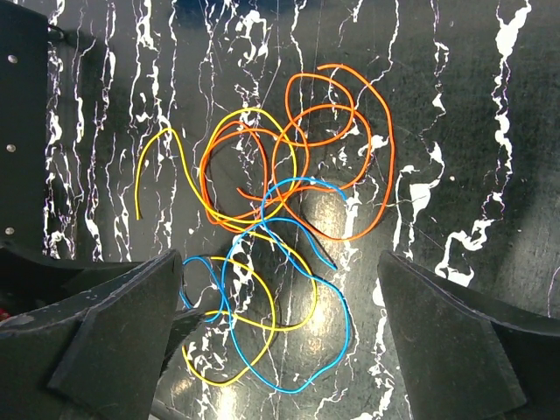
How far is the spot at pixel (102, 267) from me, looking through this camera (inches)?
Answer: 10.1 in
Quick one: depth of the spot at pixel (257, 184) (inches)?
Answer: 11.6 in
How much further from the lens than the spot at pixel (332, 249) is the spot at pixel (181, 296) (inches)?
Answer: 3.0 in
Let me check the distance from the spot at pixel (332, 249) to the spot at pixel (102, 267). [inches]
Answer: 6.9 in
